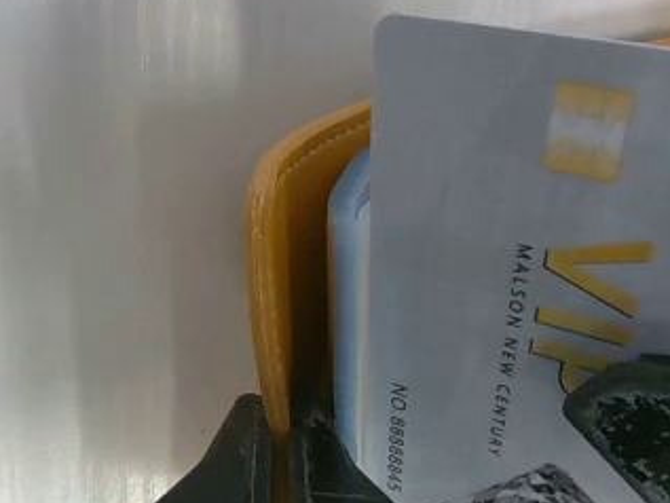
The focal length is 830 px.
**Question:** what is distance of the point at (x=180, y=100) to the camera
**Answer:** 14.1 cm

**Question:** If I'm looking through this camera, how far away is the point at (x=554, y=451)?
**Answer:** 11.9 cm

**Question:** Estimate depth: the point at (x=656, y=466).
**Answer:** 10.5 cm

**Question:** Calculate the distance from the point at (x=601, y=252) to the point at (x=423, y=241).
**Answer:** 2.2 cm

